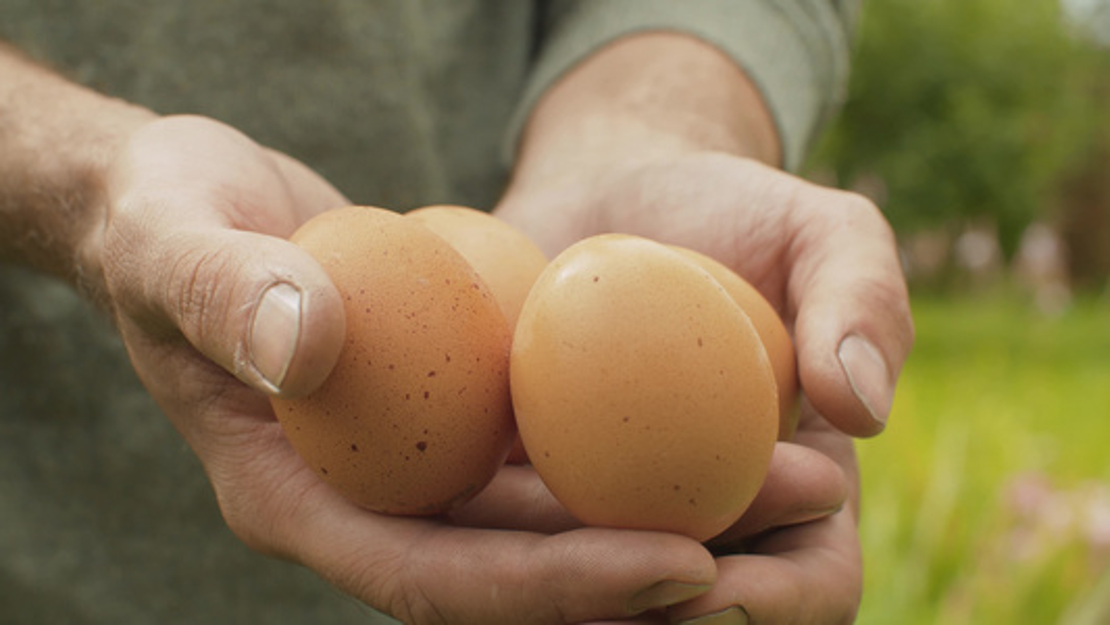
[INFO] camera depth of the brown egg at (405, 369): 277 millimetres
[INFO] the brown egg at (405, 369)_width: 42 millimetres
